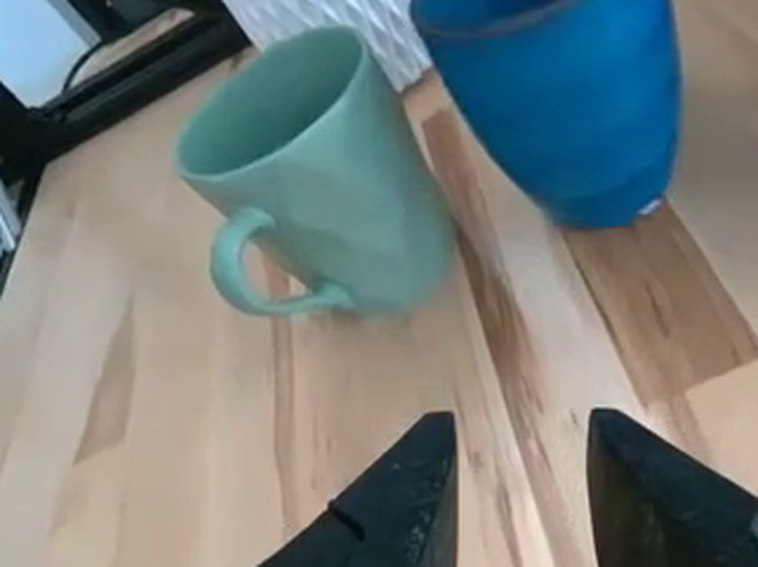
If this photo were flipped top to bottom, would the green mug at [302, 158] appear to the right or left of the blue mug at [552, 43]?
Left

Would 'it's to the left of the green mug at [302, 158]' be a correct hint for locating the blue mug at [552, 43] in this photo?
No

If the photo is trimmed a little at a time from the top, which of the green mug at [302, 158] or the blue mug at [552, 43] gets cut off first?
The blue mug

